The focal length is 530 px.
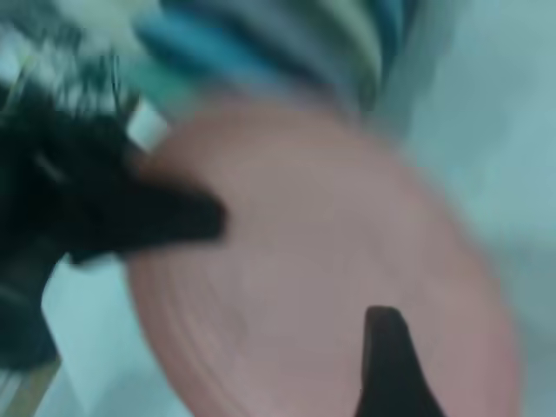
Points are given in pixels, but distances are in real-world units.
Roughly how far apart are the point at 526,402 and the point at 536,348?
0.101 ft

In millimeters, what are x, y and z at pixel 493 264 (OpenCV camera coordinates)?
(140, 33, 340)

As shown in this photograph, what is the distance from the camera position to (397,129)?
0.434 meters

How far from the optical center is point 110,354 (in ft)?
2.144

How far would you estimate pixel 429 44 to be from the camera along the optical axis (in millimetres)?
439

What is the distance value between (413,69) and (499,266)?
18.9 centimetres

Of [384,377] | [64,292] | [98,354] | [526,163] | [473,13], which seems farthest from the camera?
[64,292]

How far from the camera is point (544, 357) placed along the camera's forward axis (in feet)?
0.993

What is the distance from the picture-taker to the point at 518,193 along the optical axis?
341 mm

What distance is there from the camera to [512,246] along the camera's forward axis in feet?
1.097

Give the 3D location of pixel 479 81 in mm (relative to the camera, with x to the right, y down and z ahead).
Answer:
(151, -97, 390)

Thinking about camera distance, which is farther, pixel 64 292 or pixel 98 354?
pixel 64 292

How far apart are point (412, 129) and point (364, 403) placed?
36.5 centimetres

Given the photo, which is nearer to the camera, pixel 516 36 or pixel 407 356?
pixel 407 356

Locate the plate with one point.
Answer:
[313, 261]

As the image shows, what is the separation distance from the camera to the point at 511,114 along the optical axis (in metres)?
0.361

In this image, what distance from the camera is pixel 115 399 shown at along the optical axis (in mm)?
610

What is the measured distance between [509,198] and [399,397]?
29.2 centimetres
